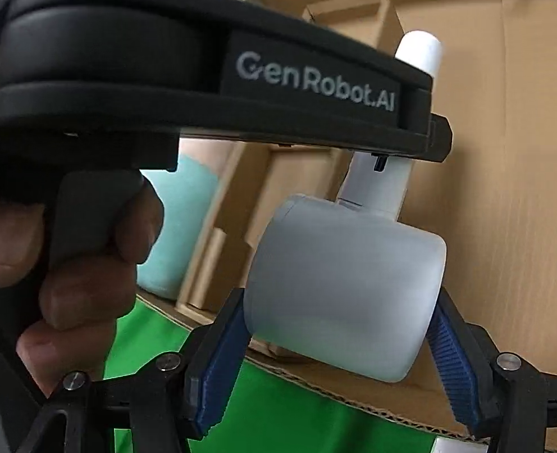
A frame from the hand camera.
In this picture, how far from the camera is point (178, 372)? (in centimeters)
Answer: Maybe 7.9cm.
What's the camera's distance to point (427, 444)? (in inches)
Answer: 5.9in.
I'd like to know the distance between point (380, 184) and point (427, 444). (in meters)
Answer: About 0.147m, straight-line.
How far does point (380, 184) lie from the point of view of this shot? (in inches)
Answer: 4.9in from the camera.
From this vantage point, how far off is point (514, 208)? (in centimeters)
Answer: It's about 17.5cm away.
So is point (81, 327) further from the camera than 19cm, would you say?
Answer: No
